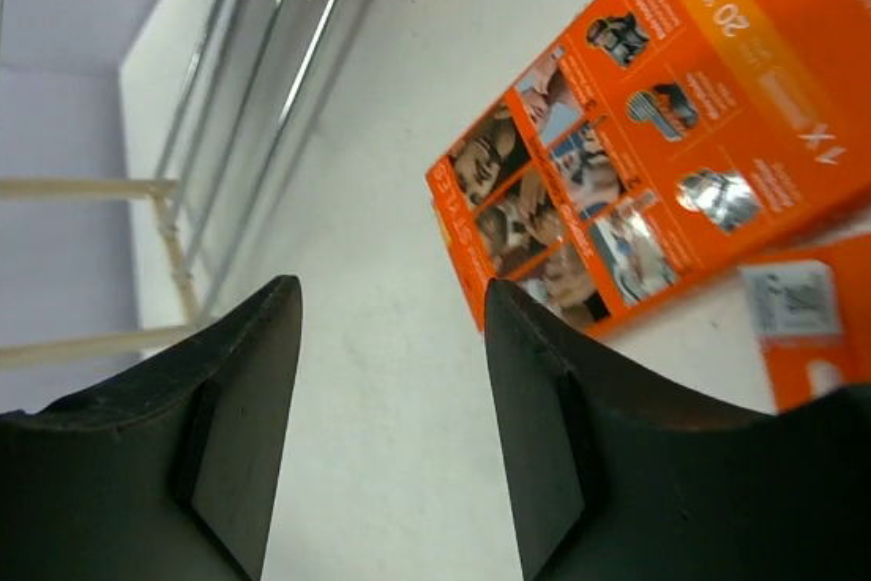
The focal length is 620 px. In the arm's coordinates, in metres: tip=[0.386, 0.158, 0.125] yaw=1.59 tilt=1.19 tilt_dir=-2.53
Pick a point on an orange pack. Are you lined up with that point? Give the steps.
Orange pack: pixel (713, 109)
Where the gripper would land if it went straight down: (619, 261)
Gap right in the image ~ 0.032 m
Gap up in the image ~ 0.046 m
Image right, in the arm's axes = (cos(yaw), sin(yaw)) = (cos(1.59), sin(1.59)) = (-0.019, 1.000)
Image up, in the arm's axes = (-sin(yaw), cos(yaw)) = (-1.000, -0.019)
Move = gap right * image right + gap up * image up = 0.032 * (-0.019, 1.000) + 0.046 * (-1.000, -0.019) = (-0.047, 0.031) m
New position = tip + move = (0.386, 0.158) + (-0.047, 0.031) = (0.339, 0.189) m
Length of the move = sqrt((-0.047)**2 + 0.031**2) = 0.056 m
Lined up (within 0.02 m)? 0.056 >= 0.02, so no
